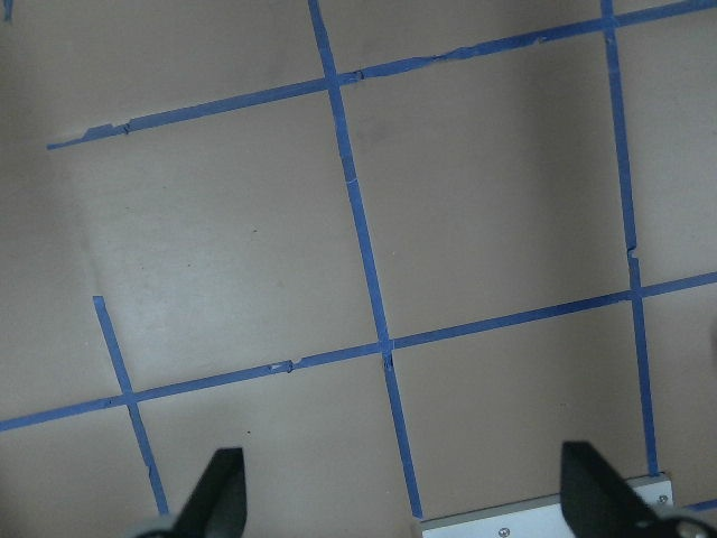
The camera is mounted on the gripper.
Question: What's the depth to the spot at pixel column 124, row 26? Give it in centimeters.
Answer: 42.8cm

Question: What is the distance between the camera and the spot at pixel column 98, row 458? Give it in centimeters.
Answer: 50.6cm

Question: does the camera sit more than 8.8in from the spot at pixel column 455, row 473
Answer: yes

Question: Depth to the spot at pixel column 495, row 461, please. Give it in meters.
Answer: 0.516m

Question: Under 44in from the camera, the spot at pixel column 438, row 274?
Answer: yes

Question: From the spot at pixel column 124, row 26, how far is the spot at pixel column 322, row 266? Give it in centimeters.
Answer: 25.8cm

